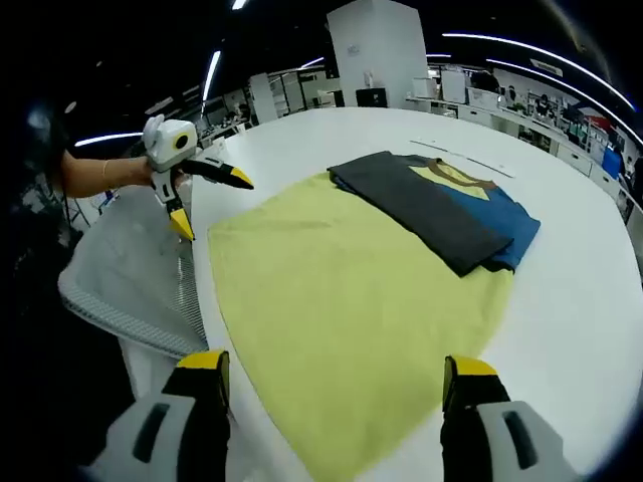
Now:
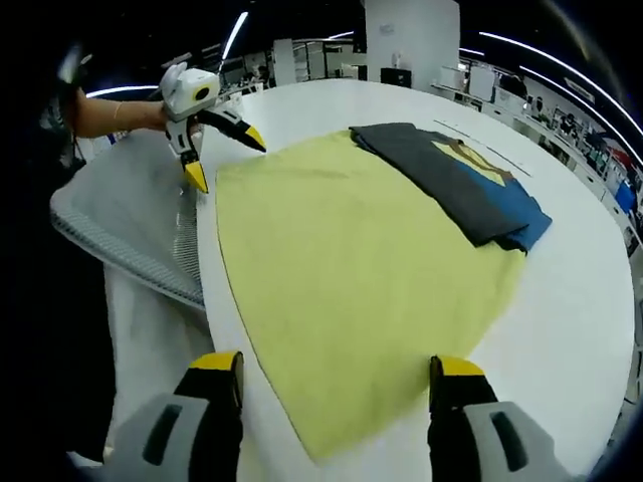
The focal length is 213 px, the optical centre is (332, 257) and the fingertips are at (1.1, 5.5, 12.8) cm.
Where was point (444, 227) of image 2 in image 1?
[427, 261]
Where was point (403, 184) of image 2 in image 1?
[383, 221]
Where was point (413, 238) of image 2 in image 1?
[396, 280]
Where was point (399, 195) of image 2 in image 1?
[380, 236]
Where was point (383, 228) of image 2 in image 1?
[366, 275]
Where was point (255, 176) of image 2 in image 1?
[243, 232]
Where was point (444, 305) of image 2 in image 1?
[430, 342]
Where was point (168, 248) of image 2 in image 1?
[167, 302]
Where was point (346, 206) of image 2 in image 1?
[330, 255]
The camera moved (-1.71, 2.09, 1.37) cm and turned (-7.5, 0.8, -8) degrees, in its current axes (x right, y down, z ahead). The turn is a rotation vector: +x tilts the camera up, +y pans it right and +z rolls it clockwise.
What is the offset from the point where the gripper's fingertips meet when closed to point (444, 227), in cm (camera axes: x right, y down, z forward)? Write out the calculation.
In image 1: (427, 261)
Lens distortion: too large to triangulate
Estimated depth ≈ 18.1 cm
Right of the camera ≈ 10.6 cm
Down from the camera ≈ -2.8 cm
Offset = (right, down, depth) - fingertips = (10.6, -2.8, 18.1) - (1.1, 5.5, 12.8) = (9.5, -8.3, 5.3) cm
Between the fingers? no
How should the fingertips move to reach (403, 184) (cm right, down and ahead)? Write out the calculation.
In image 1: (383, 221)
Lens distortion: too large to triangulate
Estimated depth ≈ 22.7 cm
Right of the camera ≈ 8.2 cm
Down from the camera ≈ -8.5 cm
Offset = (right, down, depth) - fingertips = (8.2, -8.5, 22.7) - (1.1, 5.5, 12.8) = (7.1, -14.0, 9.9) cm
Between the fingers? no
